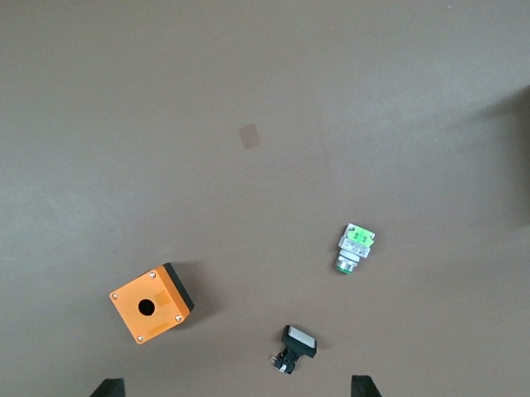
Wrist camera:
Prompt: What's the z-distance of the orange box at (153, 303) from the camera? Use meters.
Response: About 0.497 meters

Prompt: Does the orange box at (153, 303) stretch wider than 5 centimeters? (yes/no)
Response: Yes

